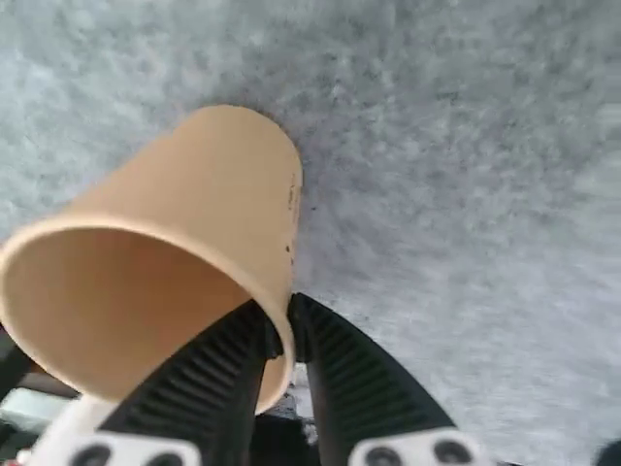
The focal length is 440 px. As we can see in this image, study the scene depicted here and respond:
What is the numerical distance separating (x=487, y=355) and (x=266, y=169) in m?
0.15

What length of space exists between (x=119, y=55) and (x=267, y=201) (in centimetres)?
9.5

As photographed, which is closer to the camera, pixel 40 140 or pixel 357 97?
pixel 357 97

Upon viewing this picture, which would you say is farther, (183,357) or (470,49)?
(470,49)

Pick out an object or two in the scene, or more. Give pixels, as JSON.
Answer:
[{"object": "tan paper cup", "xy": [195, 215]}]

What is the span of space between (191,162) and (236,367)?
0.185ft

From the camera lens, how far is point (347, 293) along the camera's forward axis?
209mm

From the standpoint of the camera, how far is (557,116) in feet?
0.48

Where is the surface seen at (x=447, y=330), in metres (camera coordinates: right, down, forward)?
(0.061, 0.046, 0.208)

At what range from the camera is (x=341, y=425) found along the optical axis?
0.278 ft

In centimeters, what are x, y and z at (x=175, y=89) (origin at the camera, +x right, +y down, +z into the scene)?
(-5.6, -5.6, 17.1)

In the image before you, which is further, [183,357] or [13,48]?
[13,48]

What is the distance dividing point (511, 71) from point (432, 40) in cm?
2.8

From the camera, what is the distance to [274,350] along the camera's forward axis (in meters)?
0.12

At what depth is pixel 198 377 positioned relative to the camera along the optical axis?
3.69 inches

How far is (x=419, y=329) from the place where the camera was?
0.694 ft

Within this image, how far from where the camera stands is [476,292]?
0.19 metres

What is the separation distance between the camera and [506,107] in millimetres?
148
